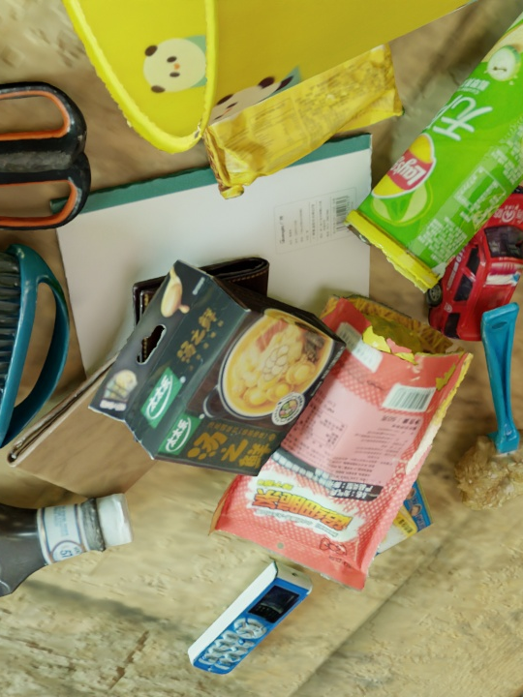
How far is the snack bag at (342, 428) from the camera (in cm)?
63.5
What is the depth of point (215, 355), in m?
0.54
